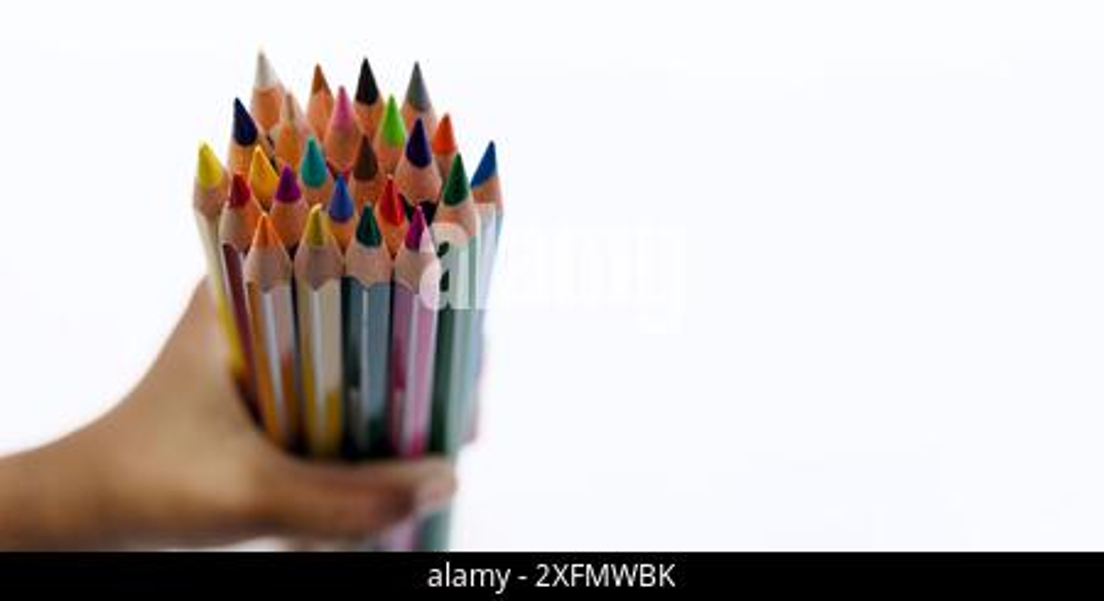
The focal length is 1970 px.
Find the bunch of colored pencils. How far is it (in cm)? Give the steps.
Location: (352, 271)
Opposite edges: (317, 69), (406, 545)
Span in pixels = sqrt((406 - 317)^2 + (545 - 69)^2) = 484 px
Real span: about 8.1 cm
Depth = focal length * real span / span in pixels = 1970 * 8.1 / 484 = 33.0 cm
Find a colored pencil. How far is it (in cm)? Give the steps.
Location: (455, 310)
Opposite edges: (450, 455), (460, 158)
Span in pixels = sqrt((460 - 450)^2 + (455 - 158)^2) = 297 px
Real span: about 5.0 cm
Depth = focal length * real span / span in pixels = 1970 * 5.0 / 297 = 33.2 cm
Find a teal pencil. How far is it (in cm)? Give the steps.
Location: (369, 337)
Opposite edges: (366, 455), (369, 207)
Span in pixels = sqrt((369 - 366)^2 + (455 - 207)^2) = 248 px
Real span: about 4.2 cm
Depth = focal length * real span / span in pixels = 1970 * 4.2 / 248 = 33.4 cm
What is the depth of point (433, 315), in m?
0.329
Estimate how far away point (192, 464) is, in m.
0.362
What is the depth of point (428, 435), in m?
0.360
